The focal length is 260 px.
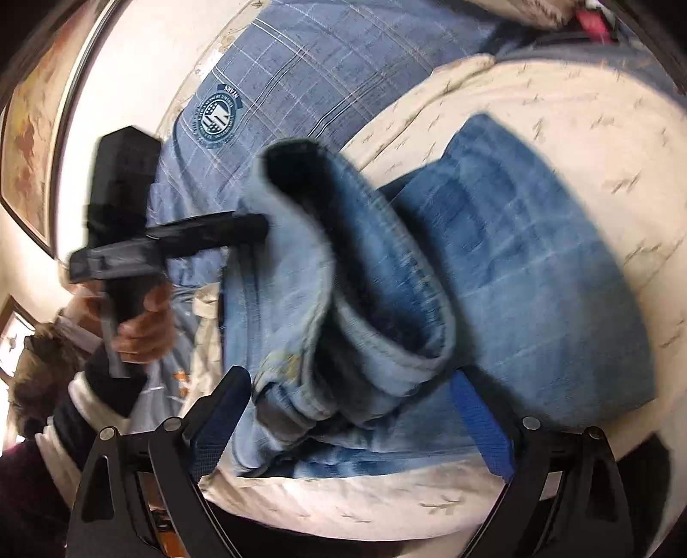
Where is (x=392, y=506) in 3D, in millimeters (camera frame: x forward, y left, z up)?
(115, -26, -124)

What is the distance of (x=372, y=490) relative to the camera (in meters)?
0.129

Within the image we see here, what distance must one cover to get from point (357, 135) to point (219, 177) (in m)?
0.341

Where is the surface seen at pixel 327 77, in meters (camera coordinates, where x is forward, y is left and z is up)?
(0.370, 0.038, 0.404)

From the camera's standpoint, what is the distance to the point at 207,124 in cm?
46.1

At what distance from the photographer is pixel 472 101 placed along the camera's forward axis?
0.189 m

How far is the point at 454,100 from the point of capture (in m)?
0.219

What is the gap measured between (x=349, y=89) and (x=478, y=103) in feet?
0.977

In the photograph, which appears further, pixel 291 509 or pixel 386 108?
pixel 386 108

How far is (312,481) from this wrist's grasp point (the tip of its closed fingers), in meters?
0.120

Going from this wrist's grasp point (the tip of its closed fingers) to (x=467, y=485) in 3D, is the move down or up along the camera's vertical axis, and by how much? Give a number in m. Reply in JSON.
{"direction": "down", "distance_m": 0.054}

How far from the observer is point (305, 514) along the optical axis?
160 millimetres

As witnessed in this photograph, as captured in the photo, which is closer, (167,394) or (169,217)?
(167,394)

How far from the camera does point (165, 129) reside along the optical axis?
2.060 ft

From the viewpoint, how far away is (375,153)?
1.022 feet

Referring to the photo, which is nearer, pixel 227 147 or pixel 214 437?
pixel 214 437

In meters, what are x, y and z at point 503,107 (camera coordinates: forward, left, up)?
(0.152, -0.131, 0.157)

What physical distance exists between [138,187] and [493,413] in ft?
0.858

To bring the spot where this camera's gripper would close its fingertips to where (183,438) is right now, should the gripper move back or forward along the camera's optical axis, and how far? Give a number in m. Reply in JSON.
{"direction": "back", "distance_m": 0.067}

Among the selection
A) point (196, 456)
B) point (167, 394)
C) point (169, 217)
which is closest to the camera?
point (196, 456)

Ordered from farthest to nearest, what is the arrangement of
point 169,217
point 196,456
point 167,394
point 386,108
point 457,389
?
1. point 169,217
2. point 167,394
3. point 386,108
4. point 457,389
5. point 196,456

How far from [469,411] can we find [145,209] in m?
0.257

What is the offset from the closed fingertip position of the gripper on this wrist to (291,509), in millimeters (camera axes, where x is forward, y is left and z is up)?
(44, 51, -156)

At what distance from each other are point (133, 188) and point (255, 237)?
5.24 inches

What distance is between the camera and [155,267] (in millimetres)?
97

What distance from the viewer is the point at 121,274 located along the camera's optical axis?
0.084 metres

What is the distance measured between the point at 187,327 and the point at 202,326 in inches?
2.63
